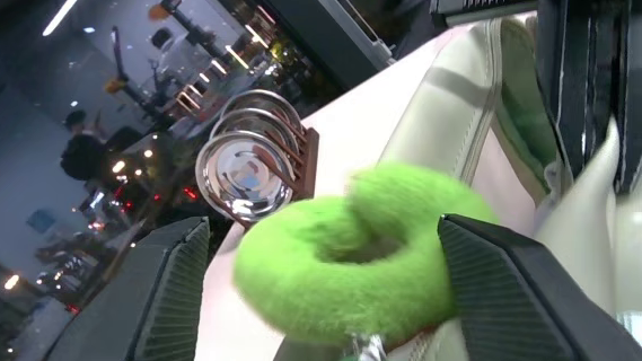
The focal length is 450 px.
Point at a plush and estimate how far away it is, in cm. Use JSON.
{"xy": [332, 267], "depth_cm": 10.3}
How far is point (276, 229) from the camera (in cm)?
11.7
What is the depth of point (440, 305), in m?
0.10
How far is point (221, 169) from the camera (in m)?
0.63
